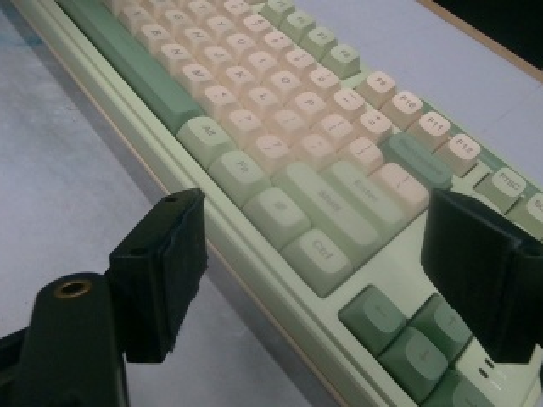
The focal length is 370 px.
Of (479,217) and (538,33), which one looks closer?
(479,217)

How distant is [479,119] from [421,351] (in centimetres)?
22.9

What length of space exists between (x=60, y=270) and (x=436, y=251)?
12.8cm

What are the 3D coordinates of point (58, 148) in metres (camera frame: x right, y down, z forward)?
(-0.096, -0.025, 0.171)

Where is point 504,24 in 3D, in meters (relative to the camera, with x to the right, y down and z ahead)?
(0.943, -0.724, 1.441)

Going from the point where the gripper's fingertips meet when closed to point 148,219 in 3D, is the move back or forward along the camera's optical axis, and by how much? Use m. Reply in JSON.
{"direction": "back", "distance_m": 0.030}

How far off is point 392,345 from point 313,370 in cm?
3.0

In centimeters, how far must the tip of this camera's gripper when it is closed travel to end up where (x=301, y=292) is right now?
3.1

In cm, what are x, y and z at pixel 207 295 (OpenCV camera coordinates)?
(-2.5, 3.6, 14.5)

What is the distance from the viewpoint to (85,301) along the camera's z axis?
64 mm

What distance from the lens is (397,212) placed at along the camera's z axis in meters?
0.153

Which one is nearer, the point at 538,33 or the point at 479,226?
the point at 479,226

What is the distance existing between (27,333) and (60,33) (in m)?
0.186

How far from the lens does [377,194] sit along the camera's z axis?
157 millimetres

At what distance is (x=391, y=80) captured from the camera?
0.664 feet

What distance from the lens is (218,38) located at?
207 millimetres

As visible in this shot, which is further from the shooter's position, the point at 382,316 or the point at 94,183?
the point at 94,183

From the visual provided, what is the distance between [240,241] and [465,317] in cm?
8.1

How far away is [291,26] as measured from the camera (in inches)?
8.73

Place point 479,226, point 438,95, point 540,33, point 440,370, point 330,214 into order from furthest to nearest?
point 540,33 > point 438,95 > point 330,214 > point 440,370 > point 479,226

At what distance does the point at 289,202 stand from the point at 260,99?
61mm

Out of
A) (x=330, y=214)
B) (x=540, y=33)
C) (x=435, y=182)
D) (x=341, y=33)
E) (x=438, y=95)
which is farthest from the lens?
(x=540, y=33)

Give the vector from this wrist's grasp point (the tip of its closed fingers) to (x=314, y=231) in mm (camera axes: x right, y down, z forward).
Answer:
(3, 4, 27)

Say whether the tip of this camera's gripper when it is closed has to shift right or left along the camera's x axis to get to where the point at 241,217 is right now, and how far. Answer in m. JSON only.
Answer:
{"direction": "left", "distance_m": 0.025}

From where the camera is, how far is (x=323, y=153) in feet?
0.539

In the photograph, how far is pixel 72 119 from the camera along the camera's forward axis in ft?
0.601

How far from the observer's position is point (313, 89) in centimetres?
19.4
